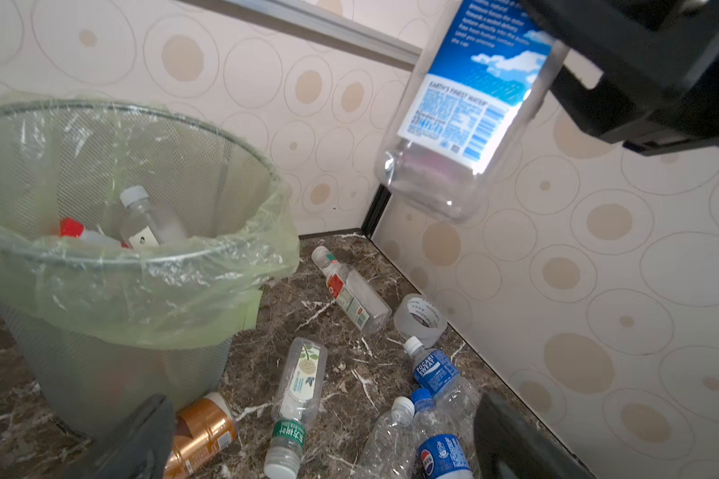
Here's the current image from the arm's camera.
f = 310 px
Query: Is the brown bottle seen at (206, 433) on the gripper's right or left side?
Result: I'd say left.
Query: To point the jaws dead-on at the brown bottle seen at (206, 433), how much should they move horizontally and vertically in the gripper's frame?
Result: It's 12.2 cm to the left and 23.3 cm down.
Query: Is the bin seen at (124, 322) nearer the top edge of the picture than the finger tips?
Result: Yes.
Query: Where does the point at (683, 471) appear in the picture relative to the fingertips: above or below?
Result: The point at (683, 471) appears below the fingertips in the picture.
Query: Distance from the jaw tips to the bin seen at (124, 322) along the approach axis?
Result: Around 8.5 cm to go.
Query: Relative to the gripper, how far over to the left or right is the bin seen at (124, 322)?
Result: 11.8 cm to the left, roughly.
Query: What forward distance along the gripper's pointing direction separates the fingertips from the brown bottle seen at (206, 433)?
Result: It's 14.5 cm.
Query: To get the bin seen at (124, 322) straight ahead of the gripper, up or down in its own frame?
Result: In gripper coordinates, the vertical direction toward the bin seen at (124, 322) is down.
